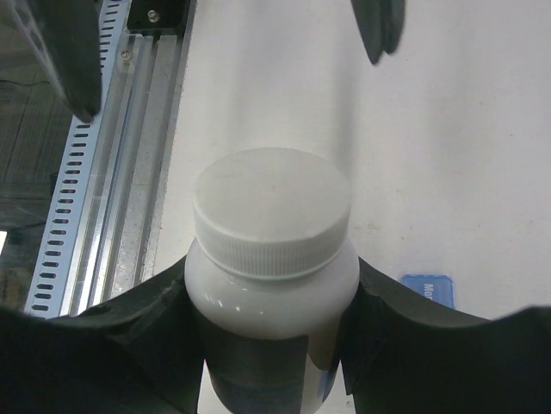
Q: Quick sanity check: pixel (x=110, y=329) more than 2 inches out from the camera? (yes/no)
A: Yes
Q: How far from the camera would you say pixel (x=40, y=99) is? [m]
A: About 1.130 metres
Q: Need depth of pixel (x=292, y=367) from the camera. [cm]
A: About 9.6 centimetres
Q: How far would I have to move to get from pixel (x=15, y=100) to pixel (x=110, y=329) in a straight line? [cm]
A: About 144.8 centimetres
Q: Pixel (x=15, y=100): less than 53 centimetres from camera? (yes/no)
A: No
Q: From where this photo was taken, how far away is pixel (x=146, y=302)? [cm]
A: About 8.4 centimetres
